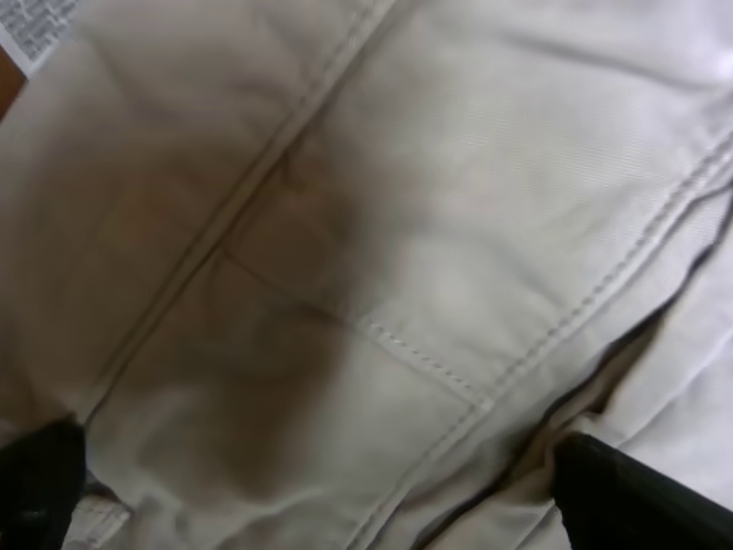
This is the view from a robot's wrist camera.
Which direction, right or left, would you tug the white label seen at (26, 23) to get it nearer the middle of the image?
right
Does the left half of the photo contain more or less of the white label seen at (26, 23) than the right half?
more
